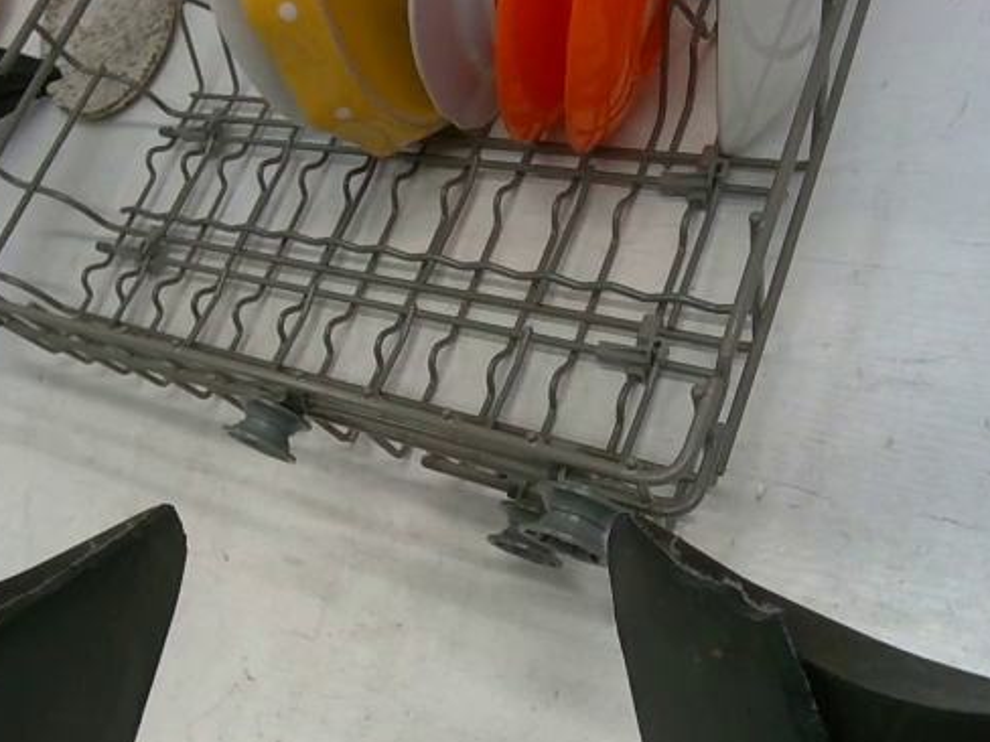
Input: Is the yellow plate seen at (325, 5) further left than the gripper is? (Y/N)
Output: Y
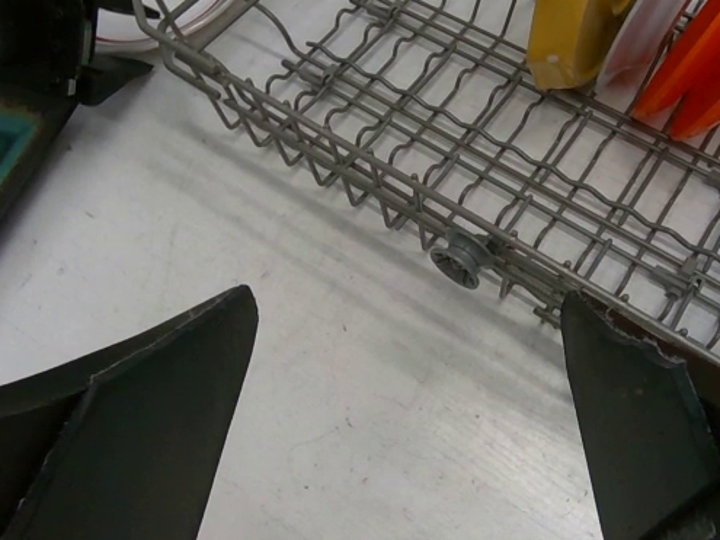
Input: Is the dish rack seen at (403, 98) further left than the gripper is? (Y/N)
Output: Y
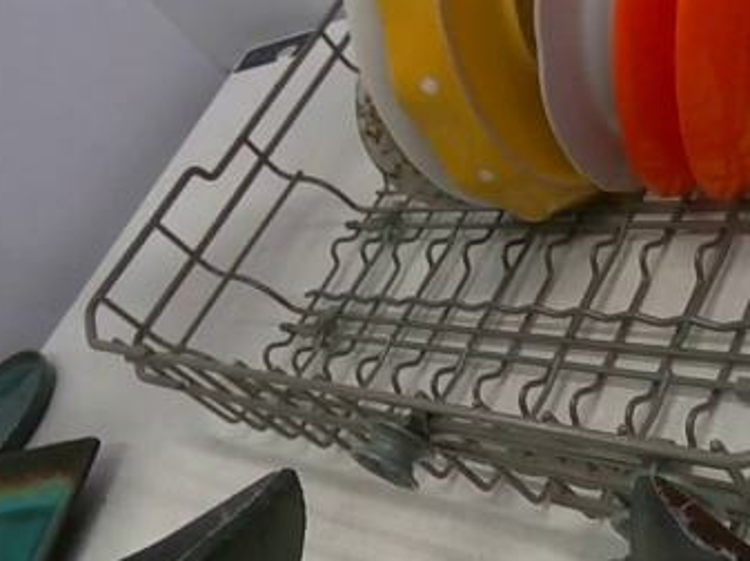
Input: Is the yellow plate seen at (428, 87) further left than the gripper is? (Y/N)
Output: Y
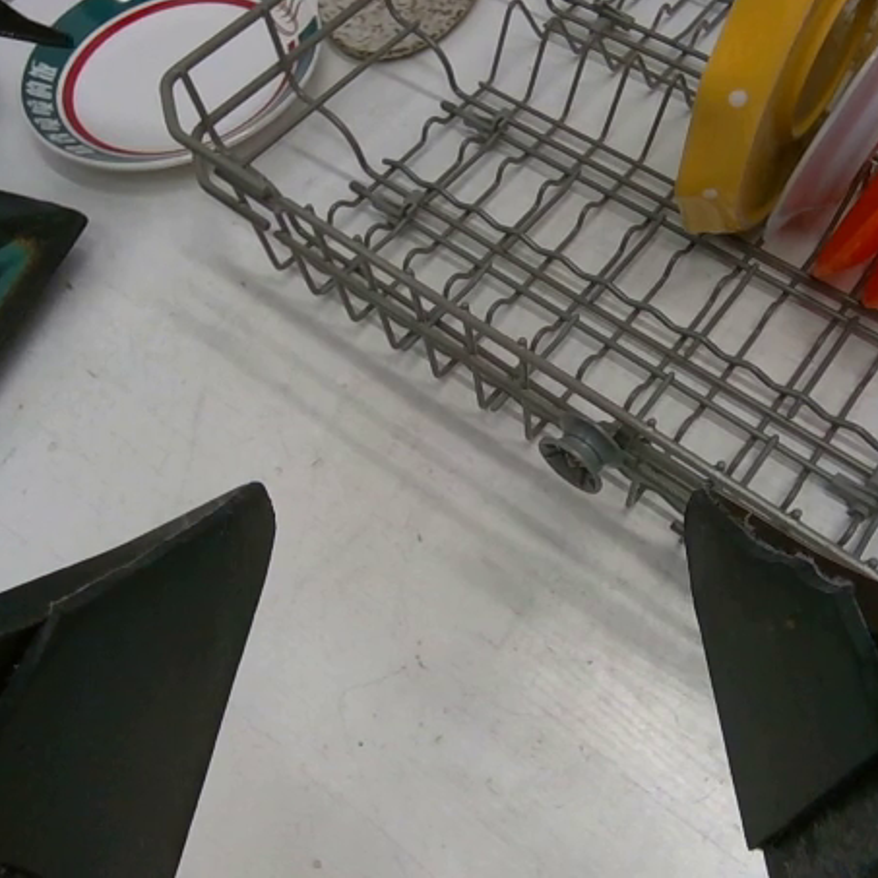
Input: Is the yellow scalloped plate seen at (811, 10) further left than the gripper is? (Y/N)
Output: N
